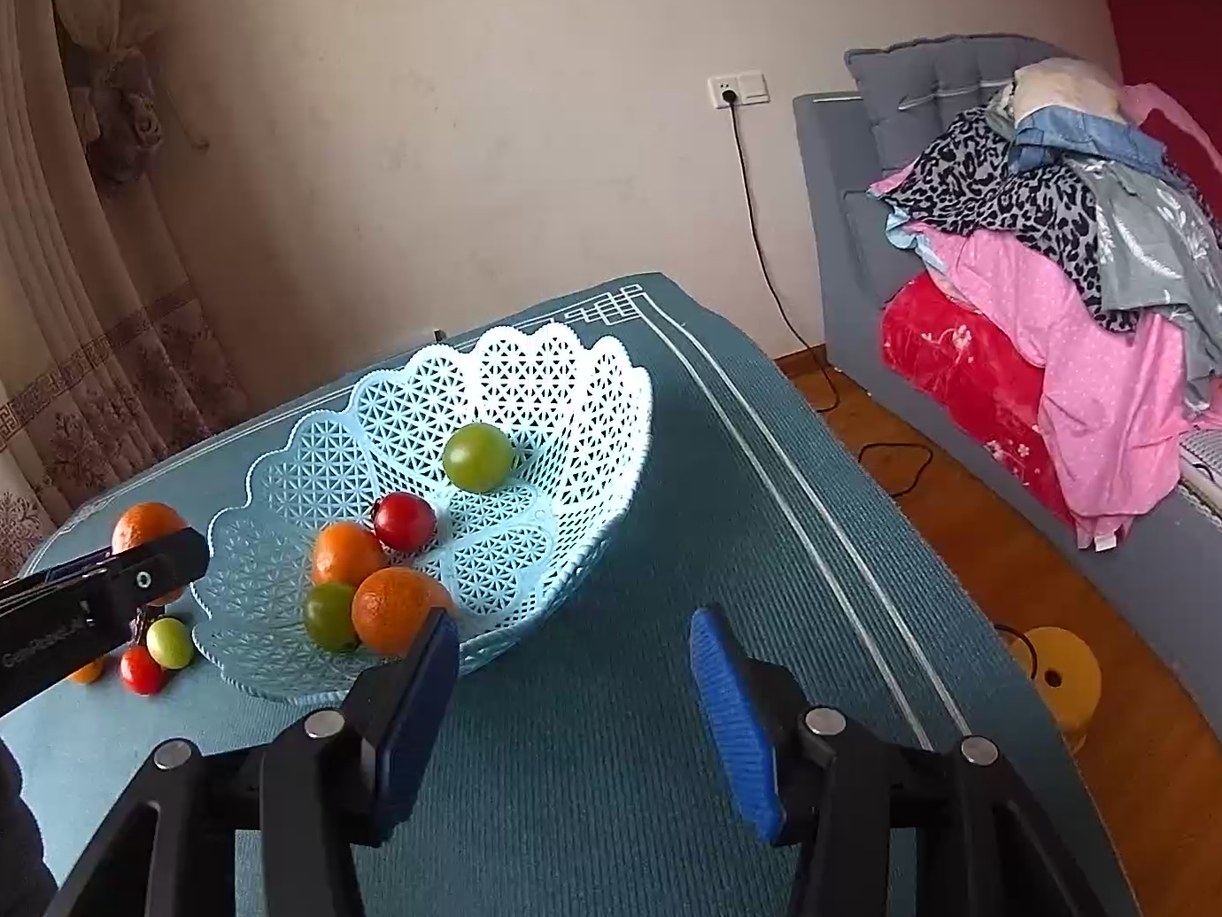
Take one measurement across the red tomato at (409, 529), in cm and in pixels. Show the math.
Actual size ≈ 3.1 cm
Edge pixels: (381, 497), (426, 548)
Size in the image = √((426 − 381)² + (548 − 497)²) = 68 px
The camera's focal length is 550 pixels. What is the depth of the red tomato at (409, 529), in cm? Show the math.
Depth = focal length × actual size / size in the image = 550 × 3.1 / 68 = 25.1 cm
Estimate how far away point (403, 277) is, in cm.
128.8
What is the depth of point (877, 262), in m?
1.21
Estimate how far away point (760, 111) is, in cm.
120.0
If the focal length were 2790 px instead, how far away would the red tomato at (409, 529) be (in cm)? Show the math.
Depth = focal length × actual size / size in the image = 2790 × 3.1 / 68 = 127.2 cm
